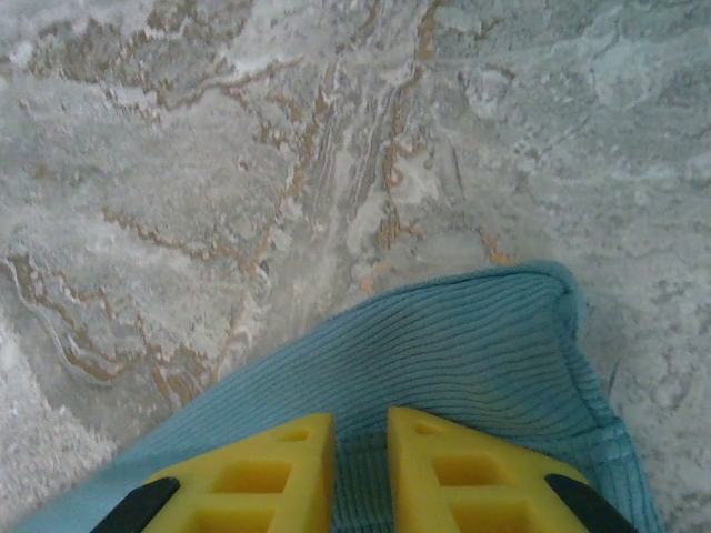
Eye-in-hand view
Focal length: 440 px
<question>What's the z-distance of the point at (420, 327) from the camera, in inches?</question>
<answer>That's 3.8 in.</answer>
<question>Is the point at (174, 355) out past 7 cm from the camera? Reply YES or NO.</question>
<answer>YES.</answer>
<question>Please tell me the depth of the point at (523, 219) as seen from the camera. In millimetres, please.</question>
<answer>The camera is 99 mm from the point at (523, 219).</answer>
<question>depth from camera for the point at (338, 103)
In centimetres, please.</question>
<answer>It's 12.3 cm away.</answer>
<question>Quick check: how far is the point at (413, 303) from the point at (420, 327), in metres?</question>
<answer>Just about 0.005 m.</answer>
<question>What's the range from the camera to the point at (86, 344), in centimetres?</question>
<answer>I'd estimate 15.1 cm.</answer>
